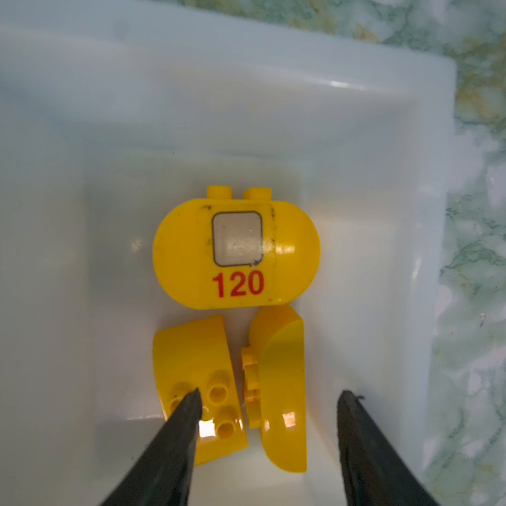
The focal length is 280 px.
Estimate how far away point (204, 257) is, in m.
0.104
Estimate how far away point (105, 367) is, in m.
0.132
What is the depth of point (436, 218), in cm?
7.3
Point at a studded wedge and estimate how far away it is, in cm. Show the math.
Pixel: (191, 350)
Edge pixels: (159, 399), (235, 384)
Size in the image = √((235 − 159)² + (399 − 384)²) = 77 px
Actual size ≈ 3.2 cm
Depth = focal length × actual size ÷ size in the image = 280 × 3.2 ÷ 77 = 11.6 cm
